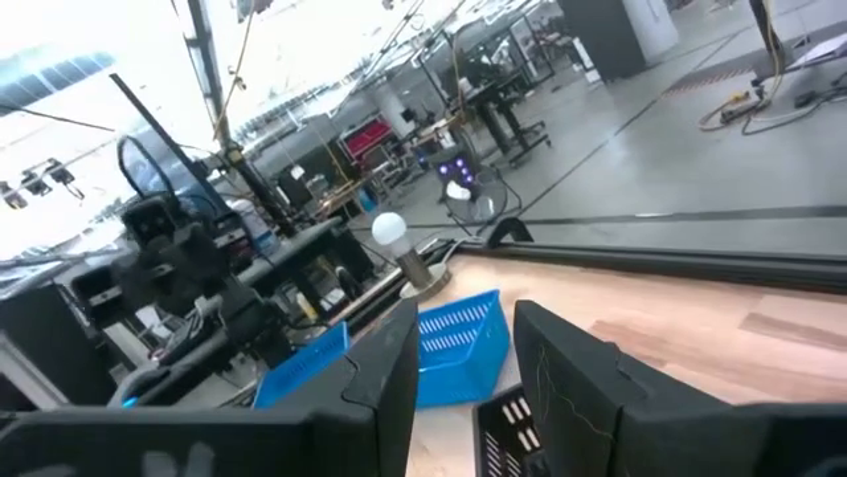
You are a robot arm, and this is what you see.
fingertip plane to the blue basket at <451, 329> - 34.1 centimetres
